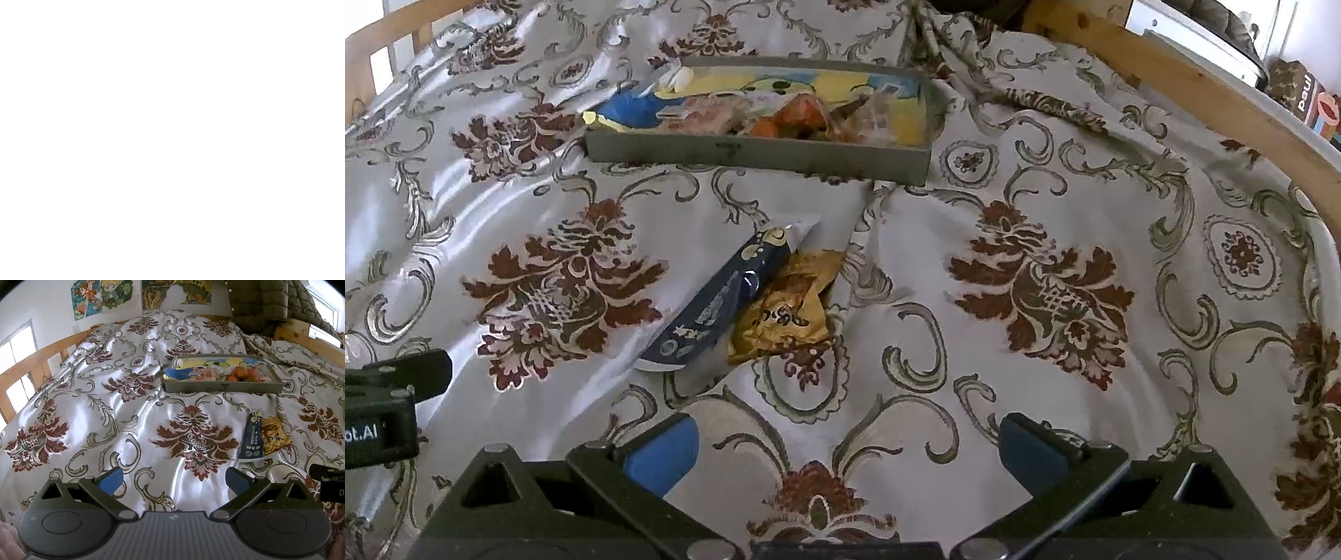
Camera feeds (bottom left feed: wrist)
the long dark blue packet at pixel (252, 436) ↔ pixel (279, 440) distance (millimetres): 56
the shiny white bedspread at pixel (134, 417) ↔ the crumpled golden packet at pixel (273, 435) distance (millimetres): 274
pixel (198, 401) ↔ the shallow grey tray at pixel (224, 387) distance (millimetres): 93
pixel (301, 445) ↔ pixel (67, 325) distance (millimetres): 1565
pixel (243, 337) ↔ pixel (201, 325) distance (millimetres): 235
